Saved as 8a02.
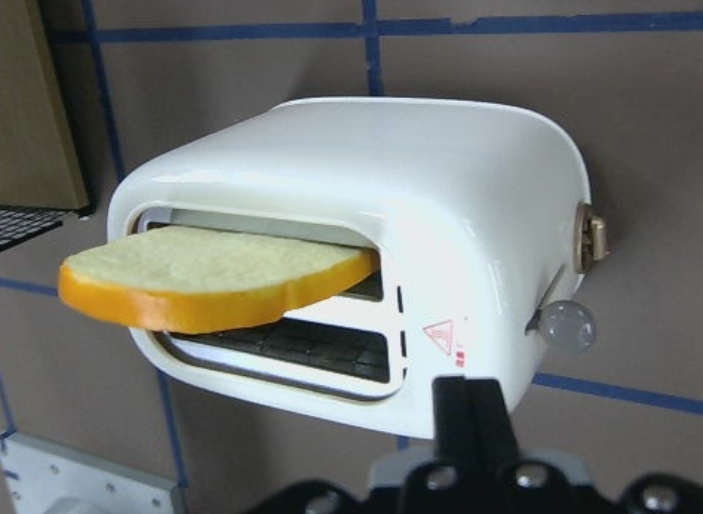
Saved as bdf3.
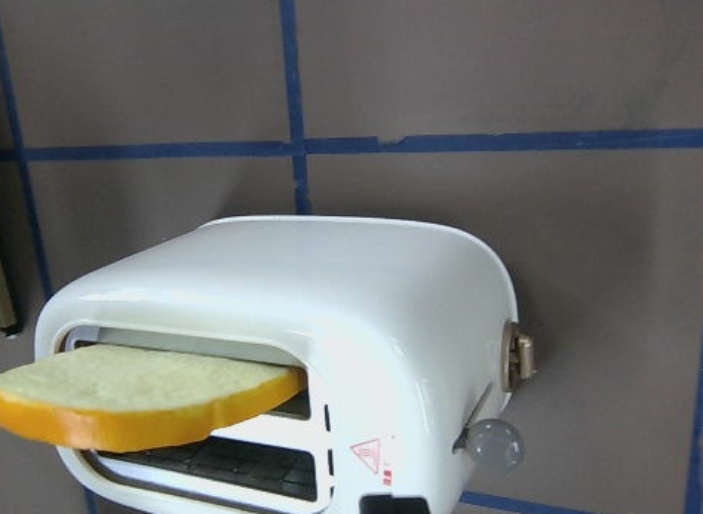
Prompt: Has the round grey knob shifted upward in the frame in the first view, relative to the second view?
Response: yes

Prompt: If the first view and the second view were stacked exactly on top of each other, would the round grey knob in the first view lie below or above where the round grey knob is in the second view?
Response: above

